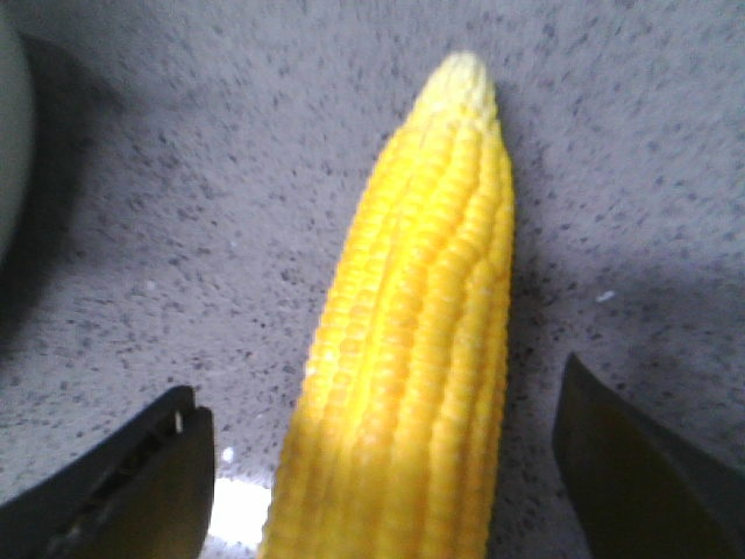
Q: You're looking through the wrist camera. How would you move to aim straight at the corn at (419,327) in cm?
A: Right: 0.8 centimetres; up: 1.2 centimetres.
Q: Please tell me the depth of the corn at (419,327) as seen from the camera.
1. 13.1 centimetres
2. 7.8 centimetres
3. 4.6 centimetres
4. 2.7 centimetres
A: 1. 13.1 centimetres
